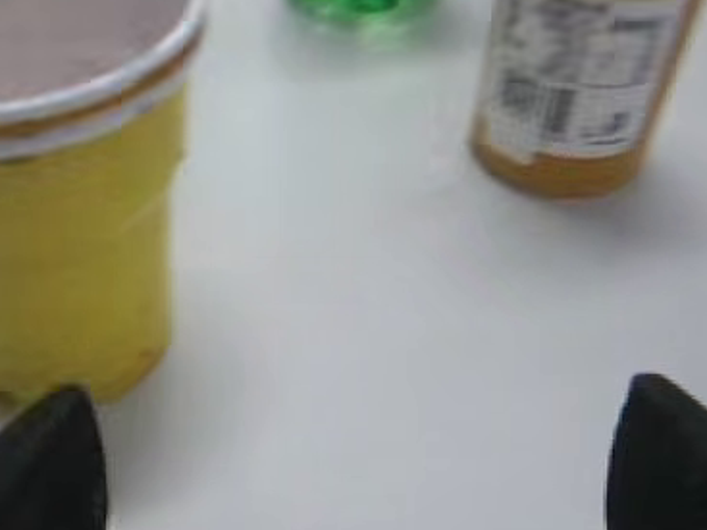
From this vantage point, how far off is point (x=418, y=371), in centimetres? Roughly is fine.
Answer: 24
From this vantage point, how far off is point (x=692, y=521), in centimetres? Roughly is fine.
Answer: 10
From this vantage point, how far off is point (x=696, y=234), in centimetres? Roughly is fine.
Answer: 28
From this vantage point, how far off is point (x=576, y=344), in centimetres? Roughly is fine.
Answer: 24
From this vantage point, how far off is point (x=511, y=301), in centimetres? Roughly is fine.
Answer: 25
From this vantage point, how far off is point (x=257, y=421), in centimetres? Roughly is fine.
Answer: 23
